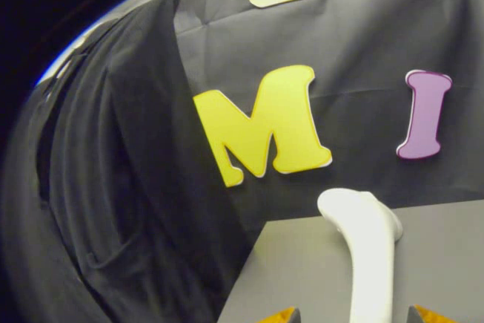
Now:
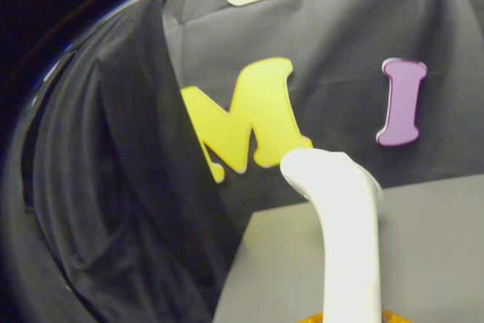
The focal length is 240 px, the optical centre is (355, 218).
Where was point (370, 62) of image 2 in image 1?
[393, 71]
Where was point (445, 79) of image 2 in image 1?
[470, 92]
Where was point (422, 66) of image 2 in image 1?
[446, 78]
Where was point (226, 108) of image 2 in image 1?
[248, 112]
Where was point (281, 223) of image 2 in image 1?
[293, 234]
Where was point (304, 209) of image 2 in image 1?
[318, 221]
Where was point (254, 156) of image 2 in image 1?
[273, 162]
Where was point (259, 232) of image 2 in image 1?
[270, 242]
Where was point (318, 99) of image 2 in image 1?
[339, 108]
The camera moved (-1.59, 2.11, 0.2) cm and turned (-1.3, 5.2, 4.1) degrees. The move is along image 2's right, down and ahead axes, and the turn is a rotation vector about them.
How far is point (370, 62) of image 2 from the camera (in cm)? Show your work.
Match in image 1: (393, 71)
Lens distortion: too large to triangulate
Depth by eye ≈ 51.0 cm
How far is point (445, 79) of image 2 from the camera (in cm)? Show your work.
Match in image 1: (470, 92)
Lens distortion: too large to triangulate
Depth by eye ≈ 56.2 cm
